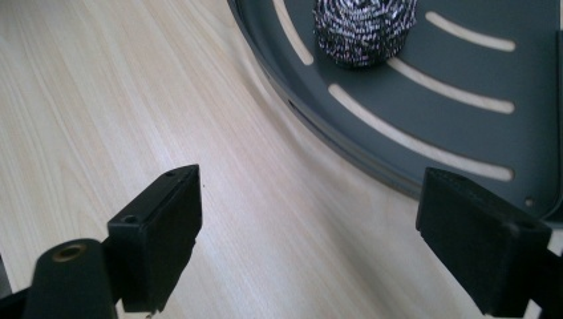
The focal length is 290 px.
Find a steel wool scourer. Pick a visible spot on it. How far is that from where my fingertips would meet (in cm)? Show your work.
Where the fingertips would meet: pixel (303, 181), depth ≈ 11.2 cm
Steel wool scourer: pixel (364, 29), depth ≈ 15.5 cm
Ahead = object depth - fingertip depth = 15.5 - 11.2 = 4.3 cm
Right of the fingertips ≈ 3.6 cm
Down from the fingertips ≈ -7.9 cm
Total distance = √(ahead² + right² + down²) = √(4.3² + 3.6² + (-7.9)²) = 9.7 cm
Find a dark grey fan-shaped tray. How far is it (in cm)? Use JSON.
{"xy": [466, 108], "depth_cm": 17.1}
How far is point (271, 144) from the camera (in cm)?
19.1
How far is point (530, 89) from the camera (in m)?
0.166
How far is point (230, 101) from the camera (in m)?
0.203
